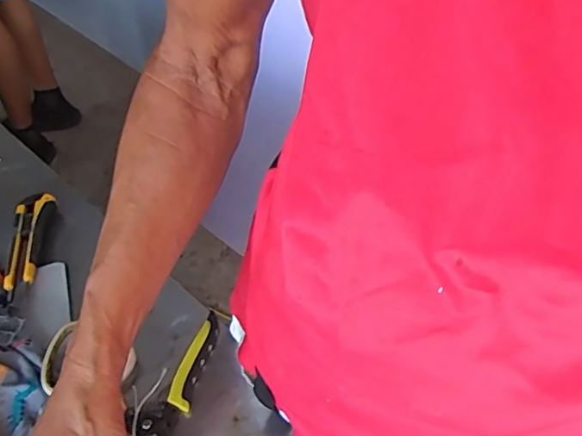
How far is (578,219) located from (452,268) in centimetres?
6.0

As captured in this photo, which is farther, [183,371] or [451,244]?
[183,371]

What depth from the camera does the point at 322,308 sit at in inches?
10.81

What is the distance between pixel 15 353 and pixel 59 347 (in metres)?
0.04

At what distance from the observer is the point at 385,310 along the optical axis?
0.26 meters

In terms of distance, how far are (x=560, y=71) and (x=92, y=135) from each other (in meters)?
1.97

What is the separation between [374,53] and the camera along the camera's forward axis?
0.697ft

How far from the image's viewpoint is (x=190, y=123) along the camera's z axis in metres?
0.39

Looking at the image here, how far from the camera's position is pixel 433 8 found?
0.626 ft

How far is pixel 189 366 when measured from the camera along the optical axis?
0.48 m

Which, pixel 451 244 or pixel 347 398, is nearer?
pixel 451 244

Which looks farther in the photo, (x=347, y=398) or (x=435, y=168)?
(x=347, y=398)

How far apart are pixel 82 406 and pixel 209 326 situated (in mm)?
194

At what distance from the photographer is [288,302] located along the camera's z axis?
0.29 meters

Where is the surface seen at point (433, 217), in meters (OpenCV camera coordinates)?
(0.062, 0.001, 0.240)

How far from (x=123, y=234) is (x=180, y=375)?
168mm

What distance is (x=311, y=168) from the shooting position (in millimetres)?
263

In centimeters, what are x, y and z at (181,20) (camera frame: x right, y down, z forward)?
(-6.9, -12.3, 35.5)

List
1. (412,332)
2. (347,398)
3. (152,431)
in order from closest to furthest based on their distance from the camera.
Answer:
(412,332) < (347,398) < (152,431)

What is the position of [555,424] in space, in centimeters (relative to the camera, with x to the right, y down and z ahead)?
(11.7, 9.2, 23.8)

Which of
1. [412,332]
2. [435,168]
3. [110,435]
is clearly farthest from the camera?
[110,435]

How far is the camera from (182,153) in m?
0.39

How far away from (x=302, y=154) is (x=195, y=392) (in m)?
0.30
